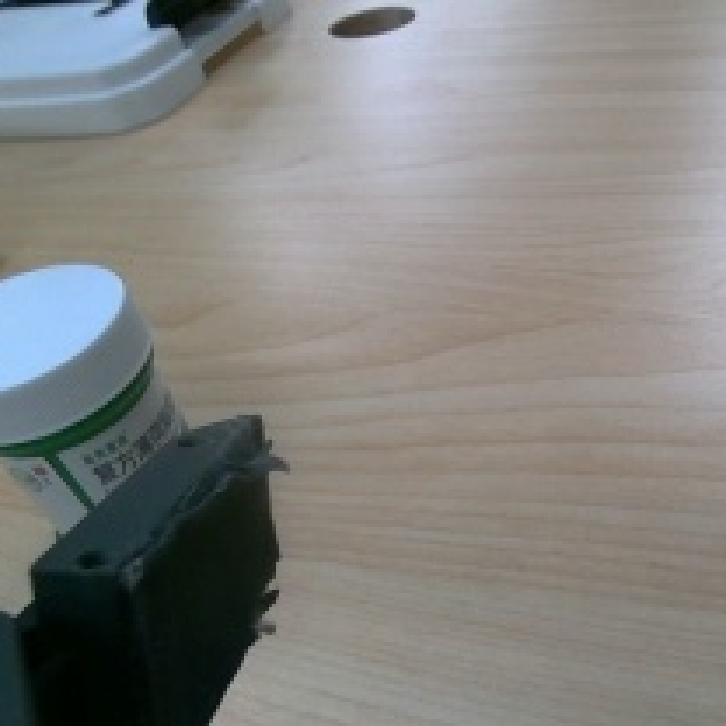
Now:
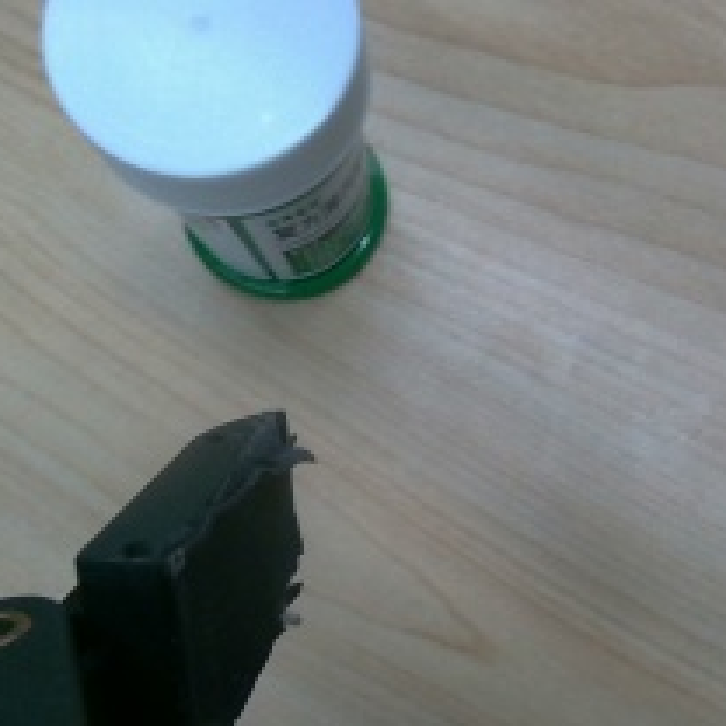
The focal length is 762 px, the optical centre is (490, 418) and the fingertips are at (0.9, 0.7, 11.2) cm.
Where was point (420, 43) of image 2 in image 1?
[240, 383]
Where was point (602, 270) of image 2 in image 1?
[410, 474]
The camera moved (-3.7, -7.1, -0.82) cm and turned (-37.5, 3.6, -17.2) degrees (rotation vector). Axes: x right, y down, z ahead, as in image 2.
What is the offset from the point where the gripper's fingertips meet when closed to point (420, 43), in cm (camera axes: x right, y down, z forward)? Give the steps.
Match in image 1: (240, 383)
Lens distortion: small
Corrected for the turn = (240, 383) rotated by (37.5, -3.6, 17.2) degrees = (210, -355)
Shift in y = -355 − 43 = -398 px
Pixels from centre = -355 − 418 = -773 px
Depth = (focal length × move down − pixels from centre × move ahead) / shift = (762 × (-7.1) − (-773) × (-0.82)) / (-398) = (-5410.2 − 633.86) / (-398) = -6044.06 / (-398) = 15.2 cm
Right of the camera = (x − centre x) × depth / focal length = (420 − 490) × 15.2 / 762 = -1.4 cm
Down from the camera = (y − centre y) × depth / focal length = (43 − 418) × 15.2 / 762 = -7.5 cm
From the fingertips = (right, down, depth) − fingertips = (-1.4, -7.5, 15.2) − (0.9, 0.7, 11.2) = (-2.3, -8.2, 4.0) cm
Between the fingers? no
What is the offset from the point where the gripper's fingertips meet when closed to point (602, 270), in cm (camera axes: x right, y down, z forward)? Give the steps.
Match in image 1: (410, 474)
Lens distortion: small
Corrected for the turn = (410, 474) rotated by (37.5, -3.6, 17.2) degrees = (411, -120)
Shift in y = -120 − 270 = -390 px
Pixels from centre = -120 − 418 = -538 px
Depth = (focal length × move down − pixels from centre × move ahead) / shift = (762 × (-7.1) − (-538) × (-0.82)) / (-390) = (-5410.2 − 441.16) / (-390) = -5851.36 / (-390) = 15.0 cm
Right of the camera = (x − centre x) × depth / focal length = (602 − 490) × 15.0 / 762 = 2.2 cm
Down from the camera = (y − centre y) × depth / focal length = (270 − 418) × 15.0 / 762 = -2.9 cm
From the fingertips = (right, down, depth) − fingertips = (2.2, -2.9, 15.0) − (0.9, 0.7, 11.2) = (1.3, -3.6, 3.8) cm
Between the fingers? no
